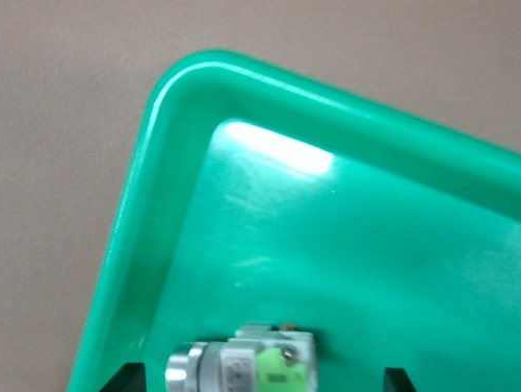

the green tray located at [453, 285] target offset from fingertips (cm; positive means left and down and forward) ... [-8.0, -4.1, 1.1]
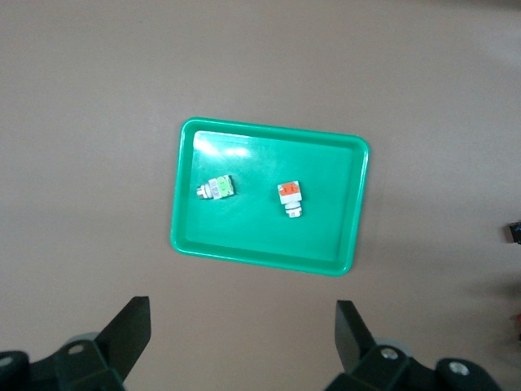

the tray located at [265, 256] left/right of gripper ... right
